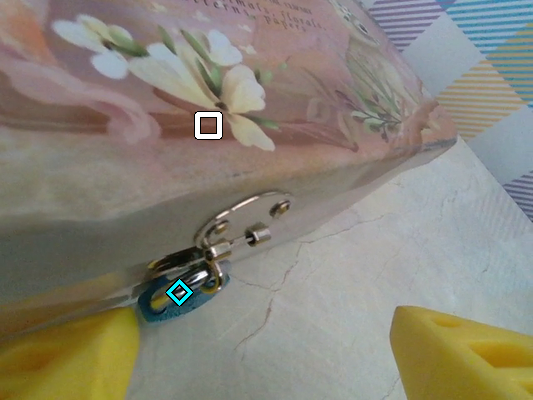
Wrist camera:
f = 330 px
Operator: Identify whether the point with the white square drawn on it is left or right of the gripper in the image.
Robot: left
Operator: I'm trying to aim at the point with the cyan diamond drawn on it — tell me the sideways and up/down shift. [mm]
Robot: 22 mm left, 14 mm up
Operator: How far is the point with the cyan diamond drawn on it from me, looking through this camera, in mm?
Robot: approximately 85 mm
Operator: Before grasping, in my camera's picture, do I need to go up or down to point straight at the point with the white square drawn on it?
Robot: up
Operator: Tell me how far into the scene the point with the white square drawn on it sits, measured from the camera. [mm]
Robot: approximately 58 mm
